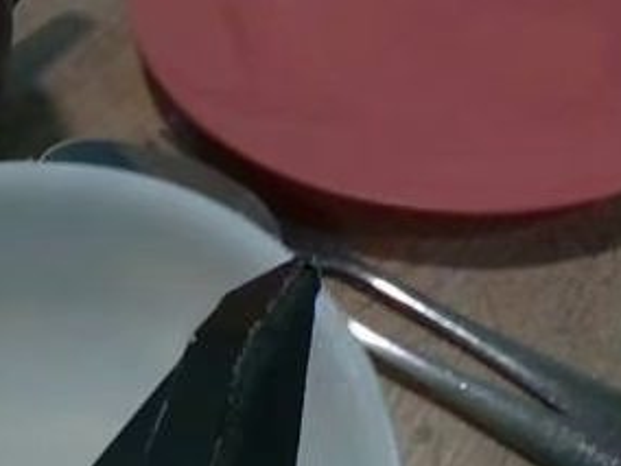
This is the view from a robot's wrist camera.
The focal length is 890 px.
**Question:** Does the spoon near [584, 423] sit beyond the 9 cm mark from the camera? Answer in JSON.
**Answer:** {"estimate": true}

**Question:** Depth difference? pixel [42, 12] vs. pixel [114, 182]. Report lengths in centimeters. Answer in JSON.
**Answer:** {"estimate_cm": 11.3}

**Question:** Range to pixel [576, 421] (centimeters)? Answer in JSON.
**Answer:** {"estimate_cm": 20.3}

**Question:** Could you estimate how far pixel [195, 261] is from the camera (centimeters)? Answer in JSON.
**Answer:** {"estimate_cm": 19.0}

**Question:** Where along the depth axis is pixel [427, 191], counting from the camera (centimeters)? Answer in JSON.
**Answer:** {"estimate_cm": 23.3}

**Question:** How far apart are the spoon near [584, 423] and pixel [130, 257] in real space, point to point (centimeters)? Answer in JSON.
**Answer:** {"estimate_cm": 10.6}

